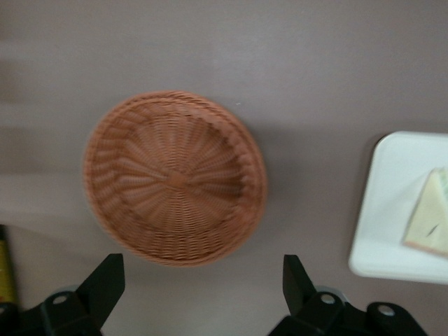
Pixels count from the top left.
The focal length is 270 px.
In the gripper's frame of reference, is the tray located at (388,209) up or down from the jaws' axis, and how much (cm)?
6.4 centimeters down
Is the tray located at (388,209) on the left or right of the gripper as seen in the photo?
right
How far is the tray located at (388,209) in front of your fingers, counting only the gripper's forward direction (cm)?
29.8 centimeters
